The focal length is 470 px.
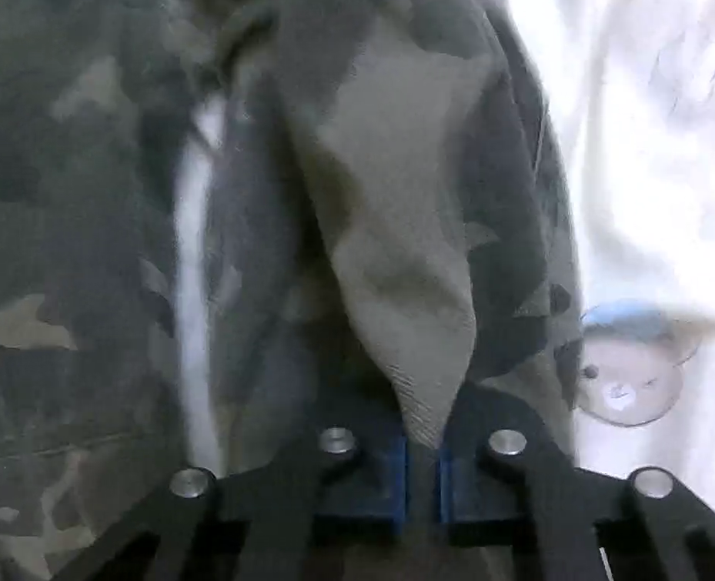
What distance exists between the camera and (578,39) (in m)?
0.153

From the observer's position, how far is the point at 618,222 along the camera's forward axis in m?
0.144

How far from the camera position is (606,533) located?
0.062m

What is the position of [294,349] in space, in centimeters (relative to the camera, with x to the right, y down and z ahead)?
(-1.6, 1.5, 11.6)

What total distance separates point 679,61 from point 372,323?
0.544 feet

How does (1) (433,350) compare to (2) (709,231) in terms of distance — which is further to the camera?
(2) (709,231)

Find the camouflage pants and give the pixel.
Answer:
(30, 120)

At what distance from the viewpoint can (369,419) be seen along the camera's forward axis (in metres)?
0.088

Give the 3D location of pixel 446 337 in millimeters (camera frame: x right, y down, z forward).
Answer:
(17, 9, 91)

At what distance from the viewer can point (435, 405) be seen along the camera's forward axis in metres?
0.087

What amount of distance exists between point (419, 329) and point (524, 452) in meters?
0.031

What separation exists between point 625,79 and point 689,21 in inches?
1.95

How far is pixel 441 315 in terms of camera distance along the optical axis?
9.1 centimetres

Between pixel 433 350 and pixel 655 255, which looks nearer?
pixel 433 350

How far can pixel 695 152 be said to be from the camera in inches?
5.45

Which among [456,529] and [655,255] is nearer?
[456,529]

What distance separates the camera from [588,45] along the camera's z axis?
0.499 feet

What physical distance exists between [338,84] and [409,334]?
0.182 ft
